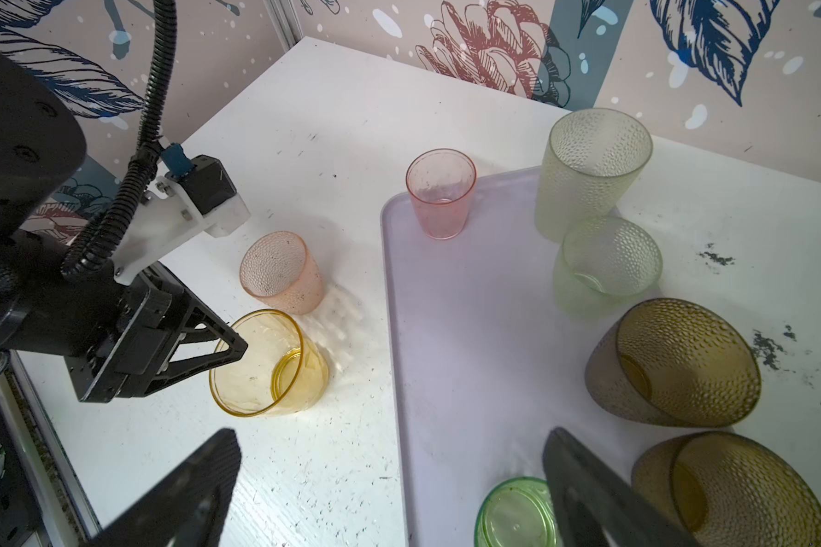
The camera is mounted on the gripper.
If the photo were flipped upside down, which of the amber tumbler at (x=671, y=367) or the tall frosted tumbler at (x=597, y=156) would end up nearer the top edge?
the amber tumbler
Which has less clearance from the photo's bottom edge, the amber tumbler at (x=671, y=367) or the tall frosted tumbler at (x=597, y=156)?
the amber tumbler
Would shifting the gripper to the right, as the camera sees it, shrink its sideways misalignment with the tall frosted tumbler at (x=597, y=156)?
yes
Which half of a non-mirrored copy of this photo contains the amber tumbler at (x=671, y=367), left or right?
right
From the camera's perspective, if the gripper moves sideways to knock the amber tumbler at (x=671, y=367) aside, is the gripper side closest to the amber tumbler at (x=671, y=367) its left or right?
right
